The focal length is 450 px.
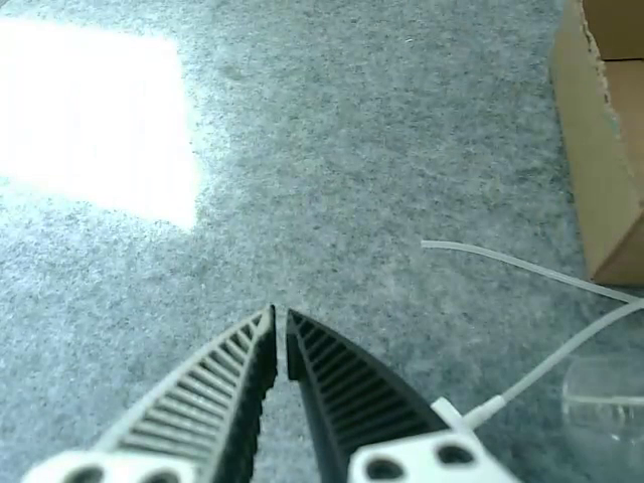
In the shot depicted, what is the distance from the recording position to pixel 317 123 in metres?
0.23

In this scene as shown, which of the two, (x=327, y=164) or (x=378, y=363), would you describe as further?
(x=327, y=164)

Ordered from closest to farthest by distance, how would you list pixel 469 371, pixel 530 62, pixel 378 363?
pixel 378 363 < pixel 469 371 < pixel 530 62

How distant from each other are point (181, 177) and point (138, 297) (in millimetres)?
64

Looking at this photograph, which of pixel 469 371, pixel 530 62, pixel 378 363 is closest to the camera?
pixel 378 363

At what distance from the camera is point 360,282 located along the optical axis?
0.621ft

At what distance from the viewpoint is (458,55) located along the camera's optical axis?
243mm

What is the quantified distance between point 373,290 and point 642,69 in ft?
0.58

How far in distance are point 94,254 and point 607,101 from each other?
0.22 metres

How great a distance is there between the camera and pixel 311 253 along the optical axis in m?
0.20

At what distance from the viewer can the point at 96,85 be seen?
268 mm

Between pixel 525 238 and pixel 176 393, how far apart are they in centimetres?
15.3

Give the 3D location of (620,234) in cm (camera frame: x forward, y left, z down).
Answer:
(15.1, -9.8, -0.3)

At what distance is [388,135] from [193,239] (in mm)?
107

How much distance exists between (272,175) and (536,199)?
120 mm

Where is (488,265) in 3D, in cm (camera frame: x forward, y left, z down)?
(18.5, -6.7, 0.9)

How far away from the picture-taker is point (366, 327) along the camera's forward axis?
180mm

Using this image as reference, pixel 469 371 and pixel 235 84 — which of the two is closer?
pixel 469 371

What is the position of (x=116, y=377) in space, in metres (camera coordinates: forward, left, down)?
(0.184, 0.083, 0.054)

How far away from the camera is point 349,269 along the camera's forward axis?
0.633ft

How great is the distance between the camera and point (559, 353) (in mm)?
166

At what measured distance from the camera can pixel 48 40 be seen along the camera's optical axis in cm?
29.6

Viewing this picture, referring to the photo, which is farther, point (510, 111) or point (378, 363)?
point (510, 111)
